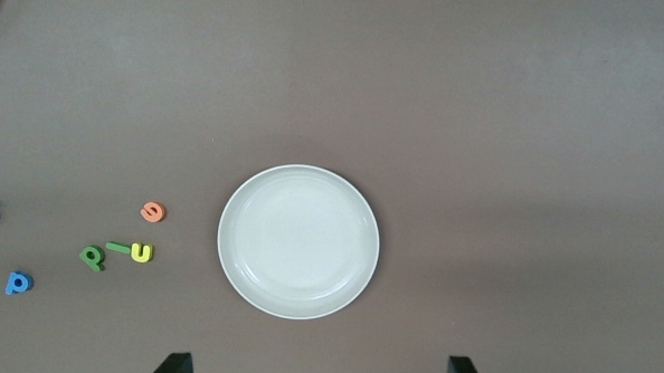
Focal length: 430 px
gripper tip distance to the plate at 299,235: 39 cm.
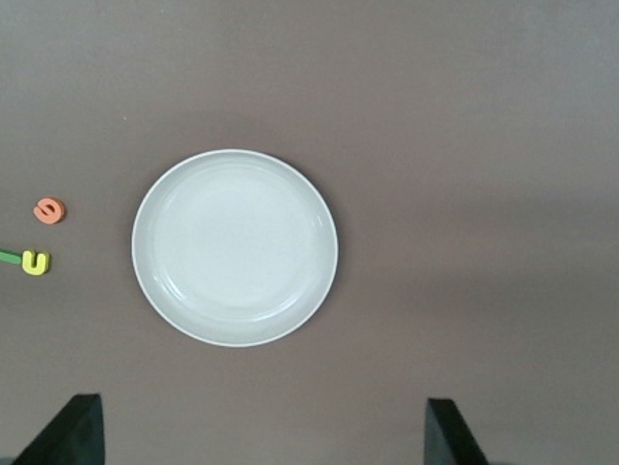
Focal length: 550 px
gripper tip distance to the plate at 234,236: 39 cm.
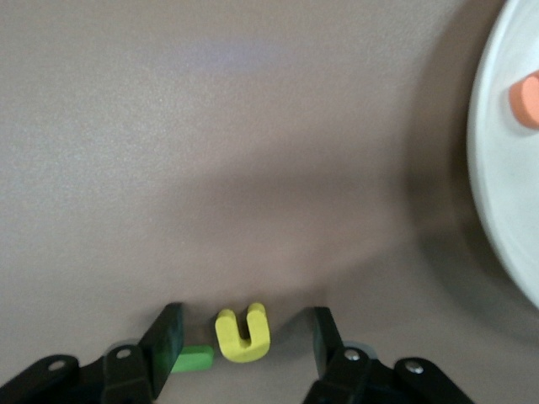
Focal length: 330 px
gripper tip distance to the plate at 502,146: 14 cm.
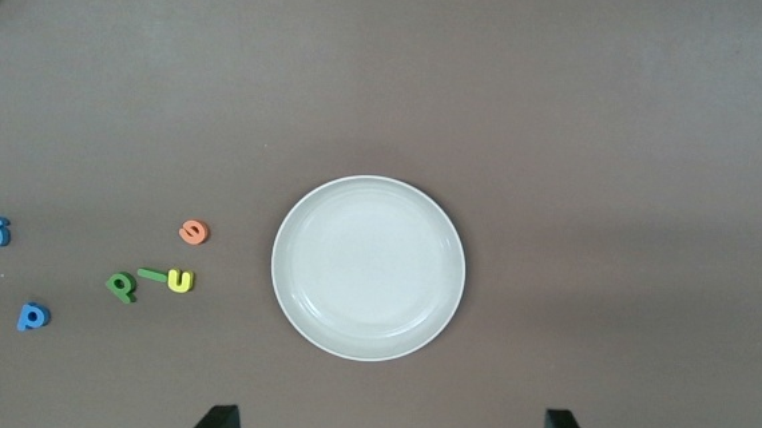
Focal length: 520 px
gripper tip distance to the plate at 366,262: 39 cm.
